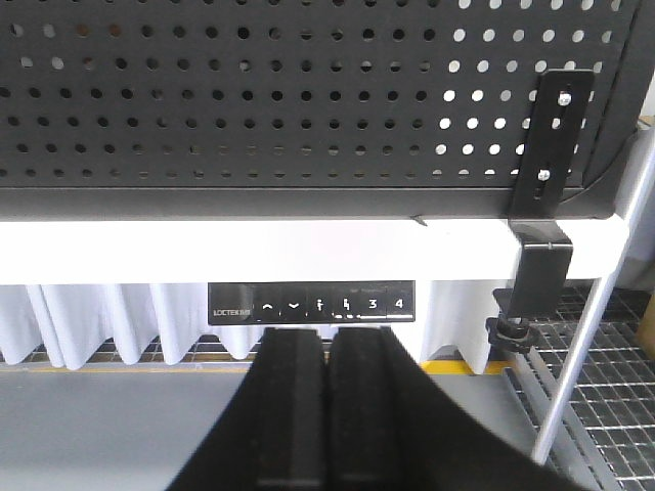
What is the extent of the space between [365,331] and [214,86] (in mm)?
217

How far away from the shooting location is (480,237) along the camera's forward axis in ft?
1.04

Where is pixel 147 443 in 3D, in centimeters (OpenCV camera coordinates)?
(-39.6, 47.1, 112.5)

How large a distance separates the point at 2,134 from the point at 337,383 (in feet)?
0.96

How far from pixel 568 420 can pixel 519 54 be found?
37.04 inches

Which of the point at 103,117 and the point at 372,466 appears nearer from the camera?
the point at 372,466

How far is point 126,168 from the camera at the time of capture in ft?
1.02

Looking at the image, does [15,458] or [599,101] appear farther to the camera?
[15,458]

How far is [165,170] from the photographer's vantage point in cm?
31.2

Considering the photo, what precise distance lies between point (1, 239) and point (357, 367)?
0.29 meters

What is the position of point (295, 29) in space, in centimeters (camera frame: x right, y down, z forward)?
(-1.8, -10.9, 27.5)

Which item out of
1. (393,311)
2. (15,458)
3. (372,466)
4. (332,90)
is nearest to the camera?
(372,466)

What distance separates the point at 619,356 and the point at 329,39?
43.96 inches

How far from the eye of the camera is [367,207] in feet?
1.08

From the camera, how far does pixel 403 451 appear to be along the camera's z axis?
0.07 meters

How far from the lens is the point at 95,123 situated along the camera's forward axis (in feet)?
0.97

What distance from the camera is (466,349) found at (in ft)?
4.29

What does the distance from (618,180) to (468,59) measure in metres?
0.13

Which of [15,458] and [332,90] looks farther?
[15,458]

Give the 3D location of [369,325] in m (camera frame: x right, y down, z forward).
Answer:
(0.028, 0.065, 0.343)

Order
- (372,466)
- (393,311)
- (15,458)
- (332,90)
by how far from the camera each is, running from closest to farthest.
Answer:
(372,466)
(332,90)
(393,311)
(15,458)

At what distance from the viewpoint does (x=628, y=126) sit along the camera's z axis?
0.991 feet

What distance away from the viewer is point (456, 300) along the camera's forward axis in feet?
4.08
